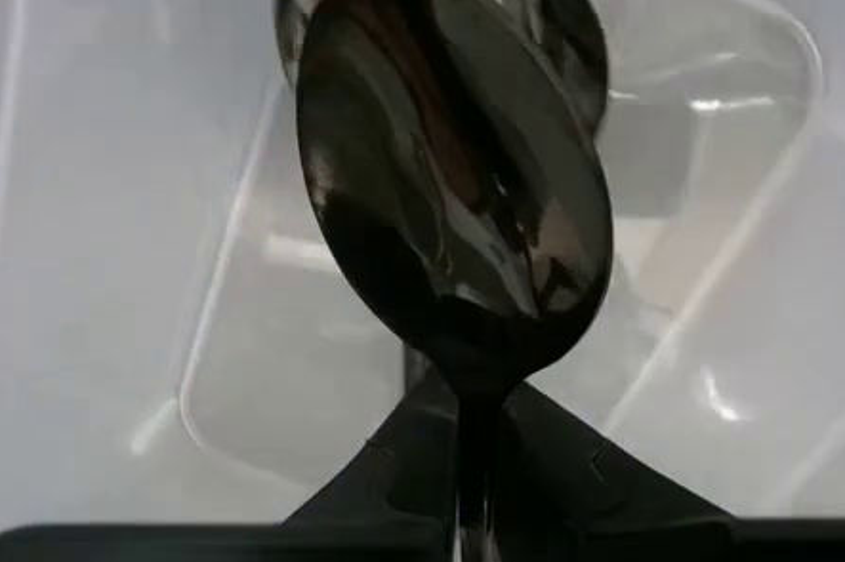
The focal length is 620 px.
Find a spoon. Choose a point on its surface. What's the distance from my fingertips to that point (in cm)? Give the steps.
Where the fingertips would meet: pixel (482, 394), depth ≈ 10.9 cm
Spoon: pixel (456, 187), depth ≈ 7.8 cm
Ahead = object depth − fingertip depth = 7.8 − 10.9 = -3.1 cm
Right of the fingertips ≈ -0.6 cm
Down from the fingertips ≈ -3.1 cm
Total distance = √(ahead² + right² + down²) = √((-3.1)² + (-0.6)² + (-3.1)²) = 4.4 cm
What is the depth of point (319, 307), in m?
0.180
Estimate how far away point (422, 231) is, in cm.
8.1
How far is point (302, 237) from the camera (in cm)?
17.2
